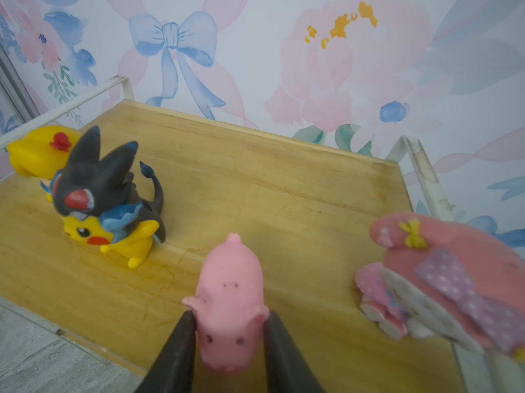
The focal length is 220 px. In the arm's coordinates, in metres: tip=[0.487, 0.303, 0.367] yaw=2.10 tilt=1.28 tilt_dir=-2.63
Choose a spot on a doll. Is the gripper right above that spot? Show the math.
Doll: pixel (36, 153)
Where the gripper would land: (233, 322)
Gap right in the image ≈ -0.095 m
Gap up in the image ≈ 0.053 m
Image right, in the arm's axes = (cos(yaw), sin(yaw)) = (cos(2.10), sin(2.10)) = (-0.505, 0.863)
Image up, in the arm's axes = (-sin(yaw), cos(yaw)) = (-0.863, -0.505)
Move = gap right × image right + gap up × image up = -0.095 × (-0.505, 0.863) + 0.053 × (-0.863, -0.505) = (0.002, -0.109) m
Target = tip + move = (0.487, 0.303) + (0.002, -0.109) = (0.489, 0.194) m
Length of the move = √(0.002² + (-0.109)²) = 0.109 m
Lined up (within 0.02 m)? 0.109 ≥ 0.02, so no
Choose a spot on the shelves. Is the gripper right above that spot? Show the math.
Shelves: pixel (272, 190)
Where the gripper would land: (233, 322)
Gap right in the image ≈ 0.029 m
Gap up in the image ≈ 0.091 m
Image right, in the arm's axes = (cos(yaw), sin(yaw)) = (cos(2.10), sin(2.10)) = (-0.505, 0.863)
Image up, in the arm's axes = (-sin(yaw), cos(yaw)) = (-0.863, -0.505)
Move = gap right × image right + gap up × image up = 0.029 × (-0.505, 0.863) + 0.091 × (-0.863, -0.505) = (-0.093, -0.021) m
Target = tip + move = (0.487, 0.303) + (-0.093, -0.021) = (0.394, 0.282) m
Length of the move = √((-0.093)² + (-0.021)²) = 0.095 m
Lined up (within 0.02 m)? 0.095 ≥ 0.02, so no
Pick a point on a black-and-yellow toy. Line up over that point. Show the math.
Black-and-yellow toy: pixel (108, 207)
Where the gripper would land: (233, 322)
Gap right in the image ≈ -0.056 m
Gap up in the image ≈ 0.031 m
Image right, in the arm's axes = (cos(yaw), sin(yaw)) = (cos(2.10), sin(2.10)) = (-0.505, 0.863)
Image up, in the arm's axes = (-sin(yaw), cos(yaw)) = (-0.863, -0.505)
Move = gap right × image right + gap up × image up = -0.056 × (-0.505, 0.863) + 0.031 × (-0.863, -0.505) = (0.002, -0.064) m
Target = tip + move = (0.487, 0.303) + (0.002, -0.064) = (0.489, 0.239) m
Length of the move = √(0.002² + (-0.064)²) = 0.064 m
Lined up before moving (within 0.02 m)? 0.064 ≥ 0.02, so no
